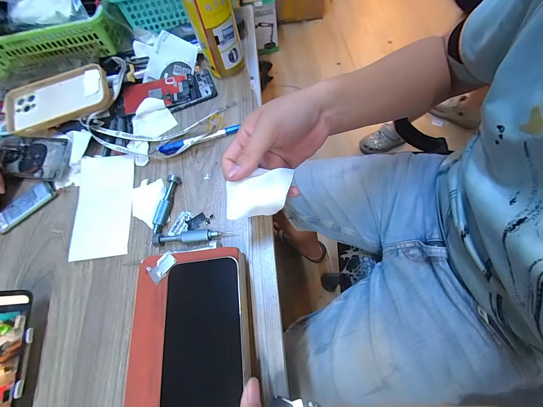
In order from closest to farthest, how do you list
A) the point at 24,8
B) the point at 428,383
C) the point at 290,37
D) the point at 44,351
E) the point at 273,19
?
the point at 44,351 → the point at 428,383 → the point at 24,8 → the point at 273,19 → the point at 290,37

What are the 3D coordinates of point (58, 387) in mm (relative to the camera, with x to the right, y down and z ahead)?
(-238, 206, 285)

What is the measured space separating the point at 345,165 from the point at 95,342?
0.488 m

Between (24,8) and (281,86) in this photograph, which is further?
(281,86)

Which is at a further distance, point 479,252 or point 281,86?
point 281,86

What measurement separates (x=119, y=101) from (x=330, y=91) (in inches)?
13.89

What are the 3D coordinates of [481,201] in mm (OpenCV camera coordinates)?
(234, -2, 280)

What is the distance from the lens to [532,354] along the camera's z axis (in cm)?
34.0

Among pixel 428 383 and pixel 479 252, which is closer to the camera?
pixel 479 252

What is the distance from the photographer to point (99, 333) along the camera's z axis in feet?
0.994

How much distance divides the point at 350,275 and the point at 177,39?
1.879 ft

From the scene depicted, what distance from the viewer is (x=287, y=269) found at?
0.952m

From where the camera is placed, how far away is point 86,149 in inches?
15.35

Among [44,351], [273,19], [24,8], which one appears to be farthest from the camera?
[273,19]

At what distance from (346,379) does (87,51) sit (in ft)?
2.353

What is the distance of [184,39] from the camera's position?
0.449m

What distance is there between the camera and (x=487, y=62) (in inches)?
11.00

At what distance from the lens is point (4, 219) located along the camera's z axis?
36.8 cm

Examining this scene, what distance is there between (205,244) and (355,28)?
5.913ft

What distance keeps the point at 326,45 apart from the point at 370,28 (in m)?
0.294

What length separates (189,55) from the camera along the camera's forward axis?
0.435m

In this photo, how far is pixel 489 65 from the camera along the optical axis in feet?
0.917

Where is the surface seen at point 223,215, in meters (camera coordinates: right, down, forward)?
(-0.065, 0.016, 0.342)
